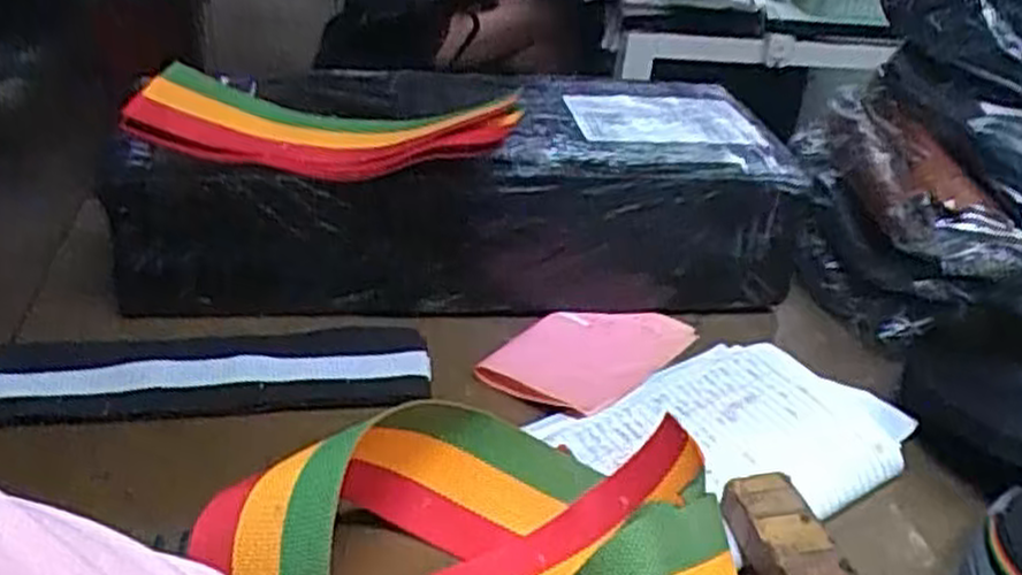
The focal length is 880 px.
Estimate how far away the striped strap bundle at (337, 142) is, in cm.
61.4
